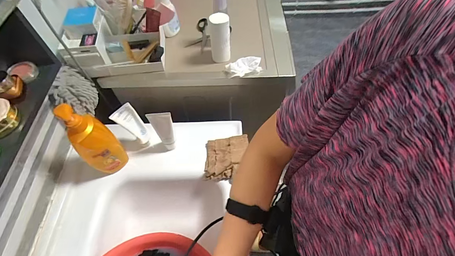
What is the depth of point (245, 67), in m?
0.688
